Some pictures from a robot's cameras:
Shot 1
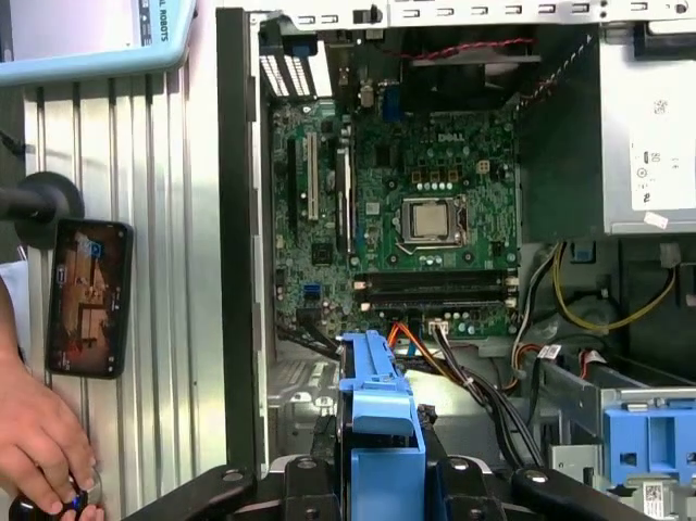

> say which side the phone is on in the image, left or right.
left
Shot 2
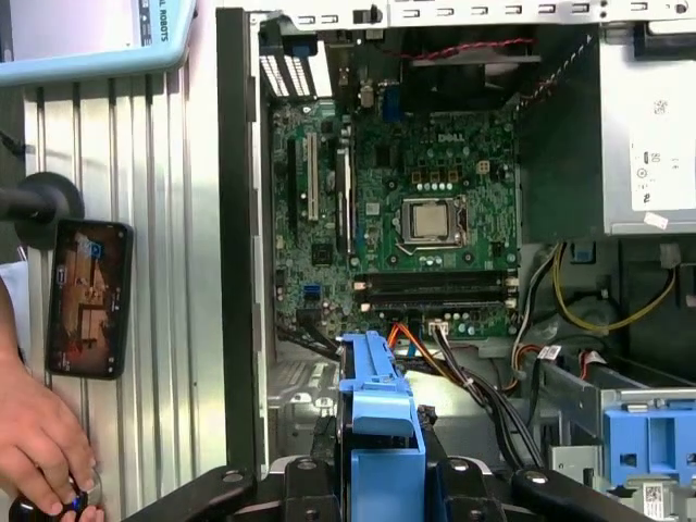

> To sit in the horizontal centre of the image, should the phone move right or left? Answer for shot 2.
right
